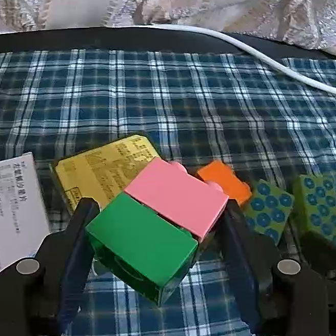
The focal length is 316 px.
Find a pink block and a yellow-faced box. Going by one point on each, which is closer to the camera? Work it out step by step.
Pink block: at (179, 194), depth ~ 10.5 cm
Yellow-faced box: at (105, 174), depth ~ 17.5 cm
Comparison: 10.5 < 17.5
Answer: pink block
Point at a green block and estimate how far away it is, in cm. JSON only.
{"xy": [143, 245], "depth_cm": 9.2}
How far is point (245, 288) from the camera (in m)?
0.076
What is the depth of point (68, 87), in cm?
26.8
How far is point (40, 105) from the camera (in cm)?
24.9
